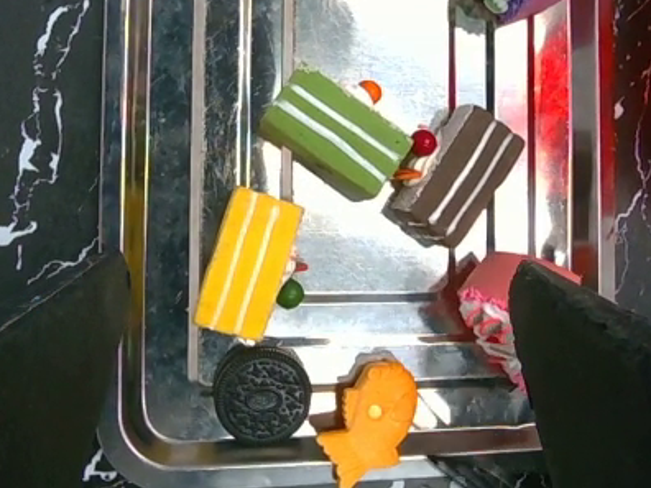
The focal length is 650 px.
**is a 2 cm opening between the fingers too small for the black cookie? Answer yes or no.**
Yes.

**Given that the orange sweet @ [380, 400] won't move, must the black cookie go left or right to reach it?**
right

**Vertically in the image, from the yellow sweet @ [260, 222] to the orange sweet @ [380, 400]: up or down?**
down

**in the frame, does the orange sweet @ [380, 400] sit left or right of the yellow sweet @ [260, 222]?**
right

**Given a 1.9 cm finger opening, is the yellow sweet @ [260, 222] too wide? Answer yes or no.**
Yes.

